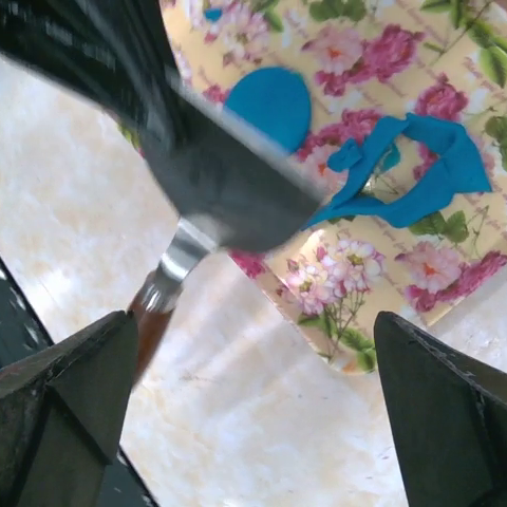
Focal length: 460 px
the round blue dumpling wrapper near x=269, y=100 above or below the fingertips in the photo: above
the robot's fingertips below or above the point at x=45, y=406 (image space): above
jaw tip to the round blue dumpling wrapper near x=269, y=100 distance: 19.7 centimetres
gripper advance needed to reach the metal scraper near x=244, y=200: 5.2 centimetres
